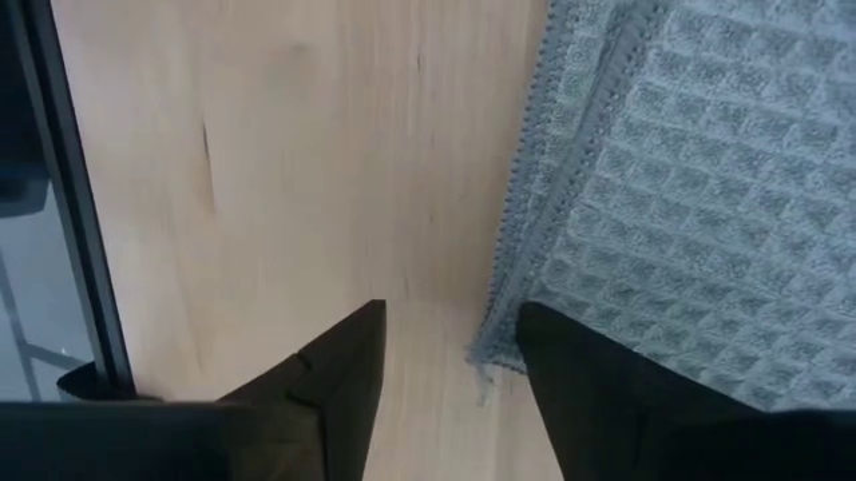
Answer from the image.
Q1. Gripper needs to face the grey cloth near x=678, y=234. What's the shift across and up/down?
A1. right by 3.8 centimetres and up by 2.8 centimetres

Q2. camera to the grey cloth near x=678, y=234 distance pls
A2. 8.3 centimetres

